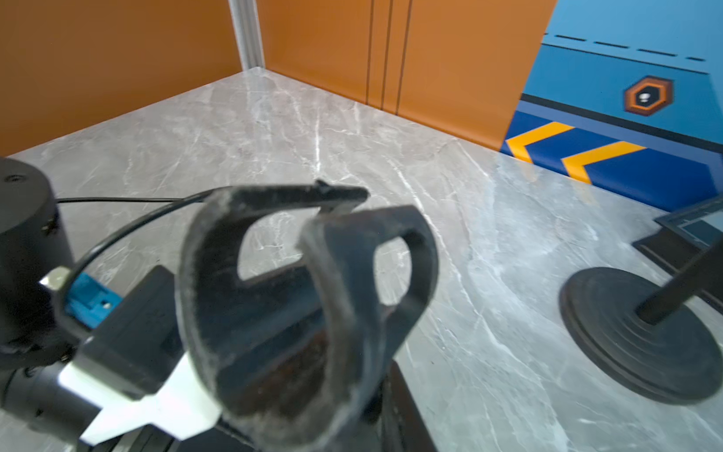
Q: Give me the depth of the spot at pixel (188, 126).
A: 49.4 centimeters.
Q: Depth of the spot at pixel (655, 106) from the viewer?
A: 37.6 centimeters.
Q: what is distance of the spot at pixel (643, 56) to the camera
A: 35.7 centimeters.
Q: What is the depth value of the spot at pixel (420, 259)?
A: 9.9 centimeters.
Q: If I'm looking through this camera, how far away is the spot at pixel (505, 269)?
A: 32.3 centimeters.
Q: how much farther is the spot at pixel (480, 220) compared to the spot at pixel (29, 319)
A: 23.9 centimeters.
